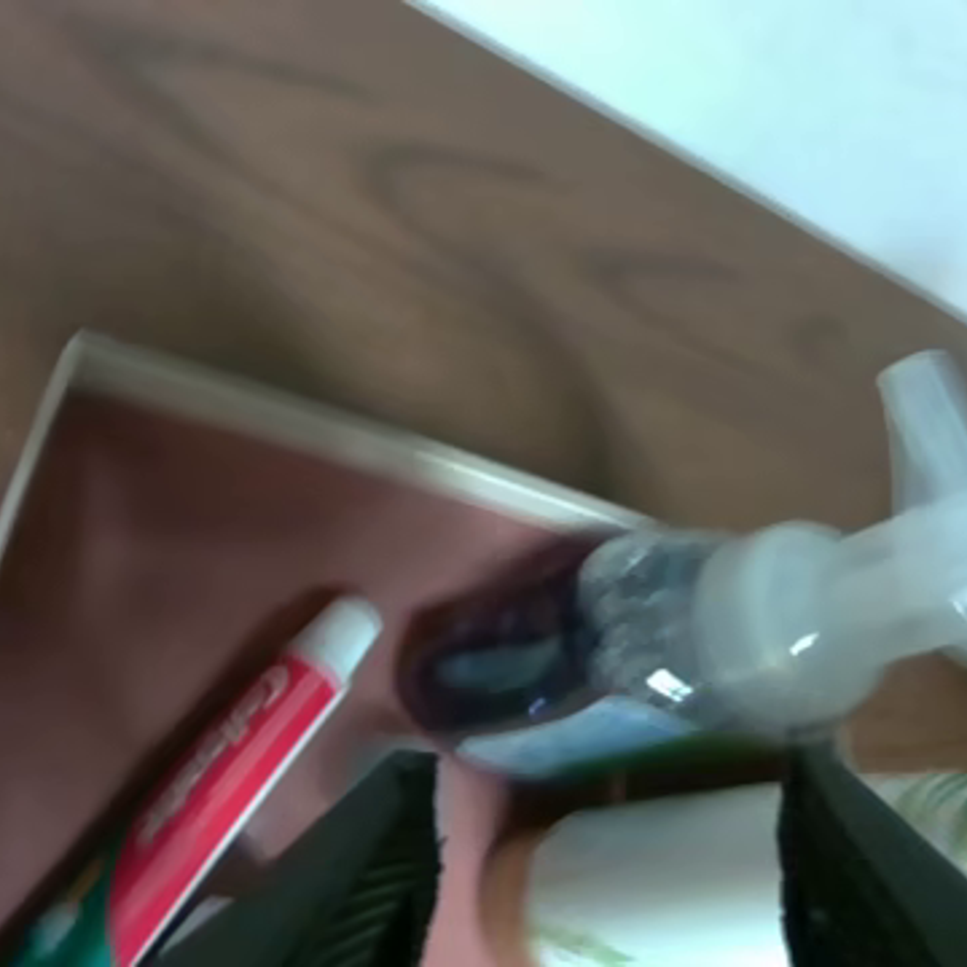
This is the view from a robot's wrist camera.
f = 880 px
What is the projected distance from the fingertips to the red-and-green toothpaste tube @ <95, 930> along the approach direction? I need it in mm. Something like 46 millimeters.
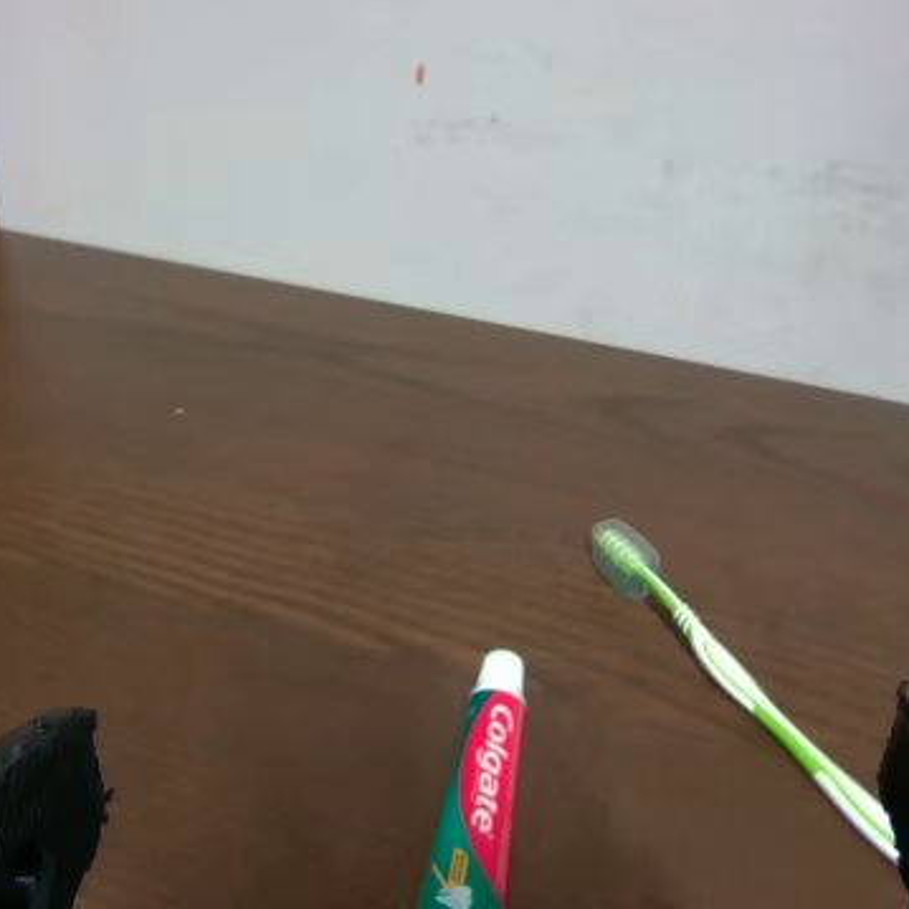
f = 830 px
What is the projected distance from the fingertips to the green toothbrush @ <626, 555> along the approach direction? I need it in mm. Something like 239 millimeters.
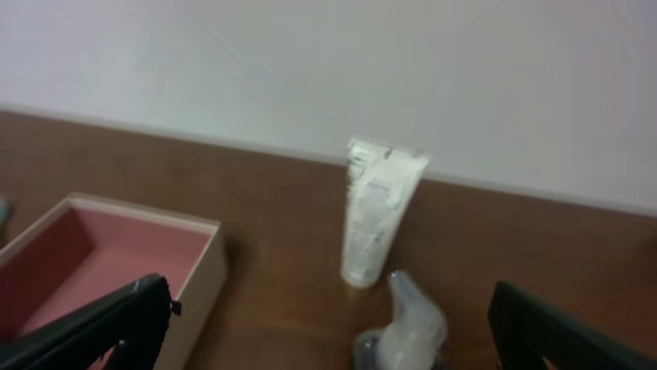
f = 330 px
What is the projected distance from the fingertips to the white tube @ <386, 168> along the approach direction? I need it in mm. Something like 221 millimeters.
